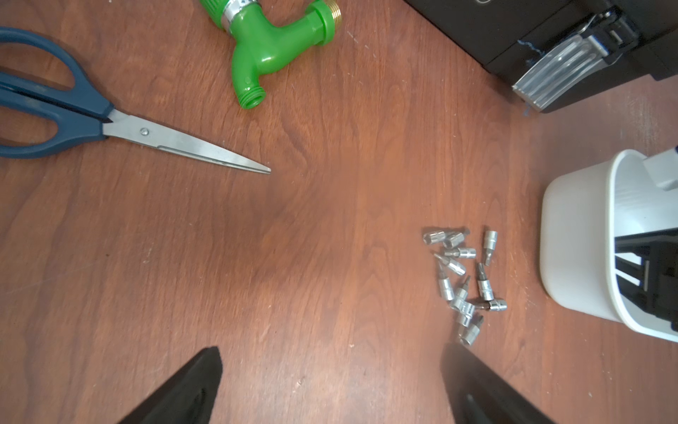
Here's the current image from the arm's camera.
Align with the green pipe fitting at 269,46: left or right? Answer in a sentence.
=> To reach the green pipe fitting at 269,46, the hand has to go left.
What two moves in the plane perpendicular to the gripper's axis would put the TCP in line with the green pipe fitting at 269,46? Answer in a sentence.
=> To center the green pipe fitting at 269,46 on the tool axis, the gripper moves 1.8 inches to the left and 4.5 inches up.
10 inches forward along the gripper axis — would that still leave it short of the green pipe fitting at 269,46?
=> No
